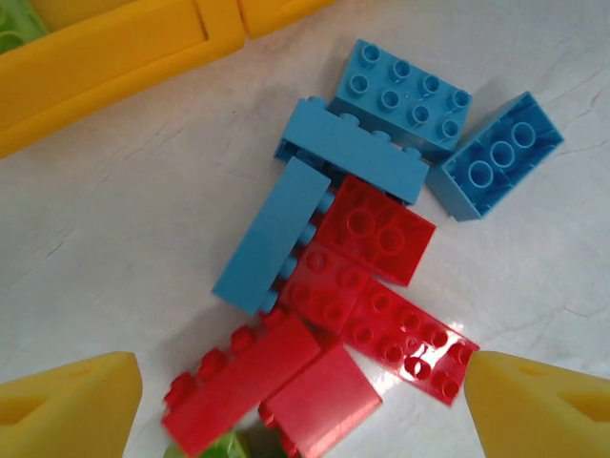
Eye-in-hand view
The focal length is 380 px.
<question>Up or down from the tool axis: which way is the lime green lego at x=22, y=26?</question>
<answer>Move the gripper up.</answer>
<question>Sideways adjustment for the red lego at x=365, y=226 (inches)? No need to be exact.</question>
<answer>1 in right or so.</answer>
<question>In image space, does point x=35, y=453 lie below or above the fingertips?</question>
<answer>Point x=35, y=453 appears below the fingertips in the photo.</answer>
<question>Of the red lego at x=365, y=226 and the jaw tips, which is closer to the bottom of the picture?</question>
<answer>The jaw tips are closer to the bottom edge than the red lego at x=365, y=226.</answer>
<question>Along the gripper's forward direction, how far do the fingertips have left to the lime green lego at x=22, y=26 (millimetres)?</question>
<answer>That'd be 108 mm.</answer>
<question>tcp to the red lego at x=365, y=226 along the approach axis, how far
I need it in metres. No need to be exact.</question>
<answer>0.08 m forward.</answer>
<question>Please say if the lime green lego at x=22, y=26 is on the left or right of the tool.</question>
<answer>My answer: left.</answer>
